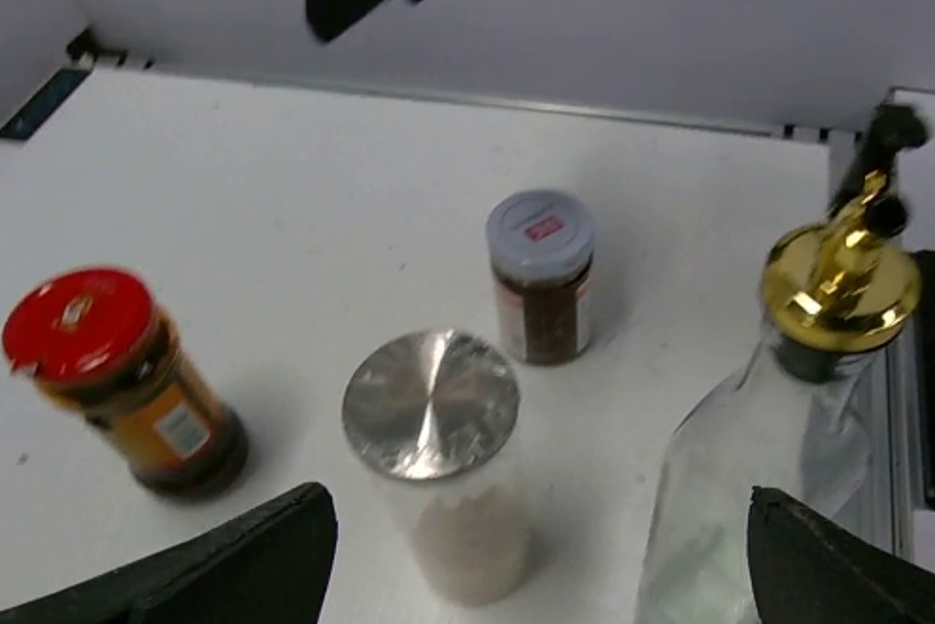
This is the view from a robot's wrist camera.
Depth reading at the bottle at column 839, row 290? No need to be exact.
6 inches
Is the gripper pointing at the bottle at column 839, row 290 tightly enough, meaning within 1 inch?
no
